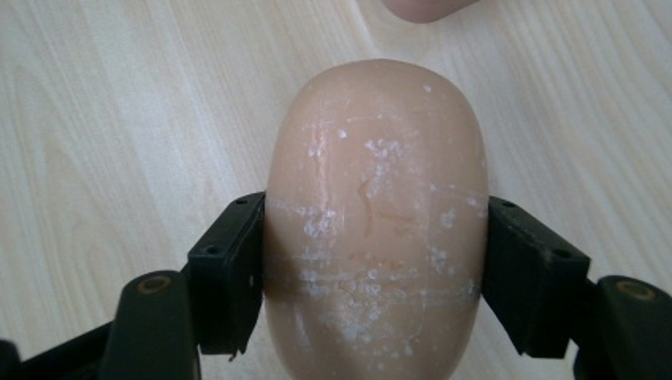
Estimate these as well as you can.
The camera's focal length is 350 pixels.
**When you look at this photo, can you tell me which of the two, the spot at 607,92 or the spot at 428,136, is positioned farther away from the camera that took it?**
The spot at 607,92

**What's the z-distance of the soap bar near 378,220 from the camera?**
72 mm

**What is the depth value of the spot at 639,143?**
155 mm

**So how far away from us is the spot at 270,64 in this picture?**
163 mm

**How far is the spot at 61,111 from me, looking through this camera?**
164 mm

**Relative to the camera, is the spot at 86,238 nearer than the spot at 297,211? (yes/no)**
No

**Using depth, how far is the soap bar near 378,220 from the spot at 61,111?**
174 mm

